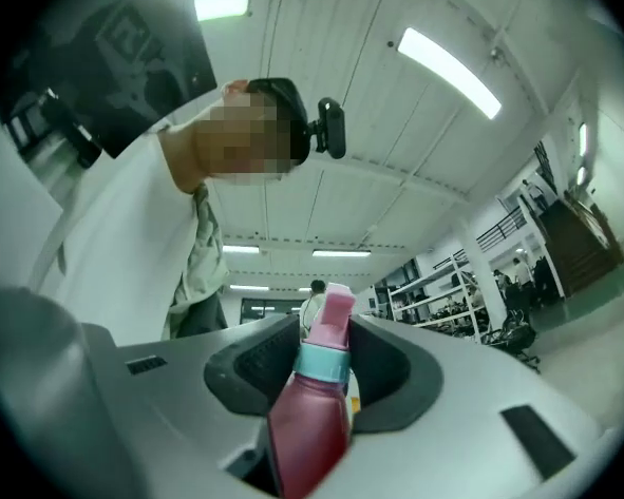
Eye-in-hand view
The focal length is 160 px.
Estimate how far from the lens the spot at column 428, row 153 is.
1.52 metres

I want to know how far the teal collar at column 323, row 362 is from the camera.
0.08 metres

Work out how far the spot at column 314, row 170 is from the teal collar at column 323, row 362.
2.04 metres

Work out which of the spot at column 229, row 223 and the spot at column 314, row 170 is closer to the camera.
The spot at column 314, row 170

I'd like the distance from the camera to the spot at column 235, row 158.
0.25 metres

How far into the scene is the spot at column 202, row 206, counting from the camera?
0.42 metres

